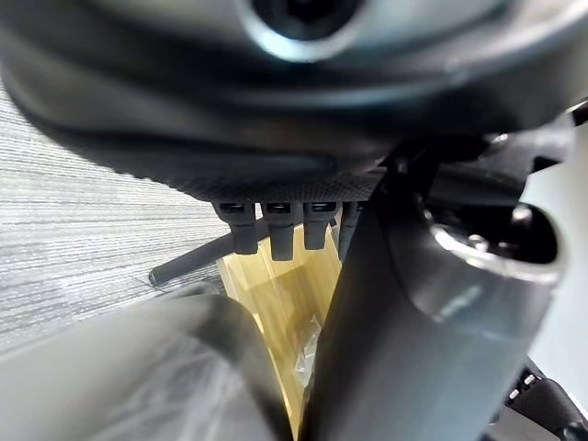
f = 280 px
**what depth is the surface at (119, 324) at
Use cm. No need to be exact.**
12

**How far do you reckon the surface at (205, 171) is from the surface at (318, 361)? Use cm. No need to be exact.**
6

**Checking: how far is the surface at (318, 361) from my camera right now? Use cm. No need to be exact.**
8

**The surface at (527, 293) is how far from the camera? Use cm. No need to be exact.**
4

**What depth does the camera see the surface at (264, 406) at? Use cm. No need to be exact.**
8

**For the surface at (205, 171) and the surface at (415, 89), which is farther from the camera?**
surface at (205, 171)

